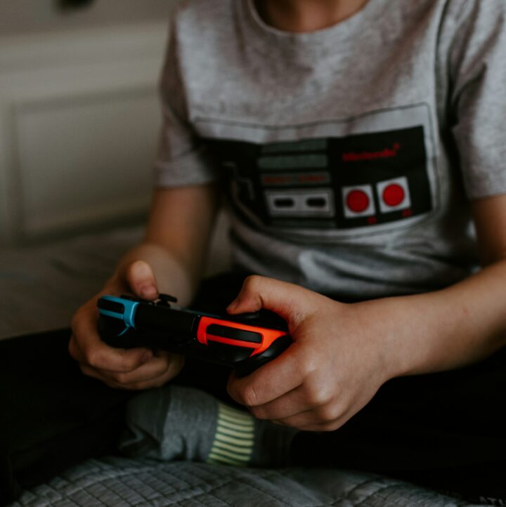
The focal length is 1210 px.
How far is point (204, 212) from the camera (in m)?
1.090
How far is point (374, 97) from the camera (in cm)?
94.7
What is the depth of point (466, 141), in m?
0.916
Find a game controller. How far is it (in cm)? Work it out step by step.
Pixel: (193, 331)
Edges: (99, 317), (287, 346)
Size in pixels = √((287 − 99)² + (346 − 317)²) = 190 px
Real size ≈ 12.5 cm
Distance = focal length × real size ÷ size in pixels = 1210 × 12.5 ÷ 190 = 79.6 cm
